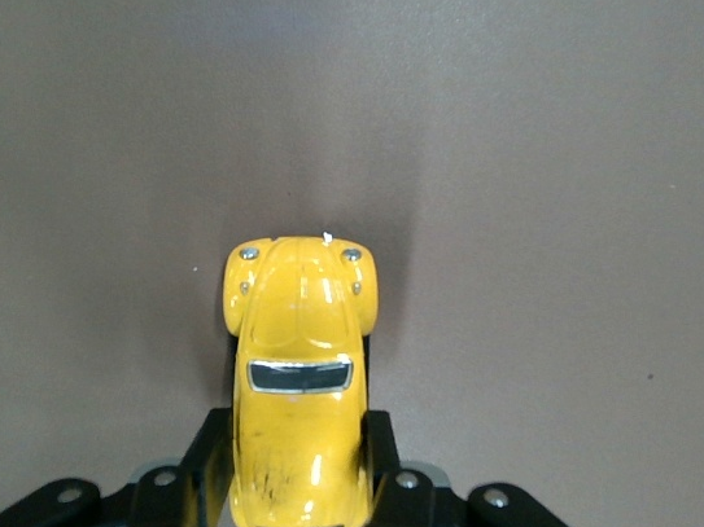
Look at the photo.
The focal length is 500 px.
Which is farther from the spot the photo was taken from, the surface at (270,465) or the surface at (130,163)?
the surface at (130,163)
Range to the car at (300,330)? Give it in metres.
0.140 meters
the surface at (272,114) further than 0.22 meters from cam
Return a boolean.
false
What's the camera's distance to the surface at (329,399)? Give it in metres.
0.139 meters
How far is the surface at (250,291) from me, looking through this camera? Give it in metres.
0.144 meters
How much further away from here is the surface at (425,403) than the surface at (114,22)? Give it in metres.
0.028 meters
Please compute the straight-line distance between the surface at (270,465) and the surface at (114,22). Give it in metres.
0.141 meters
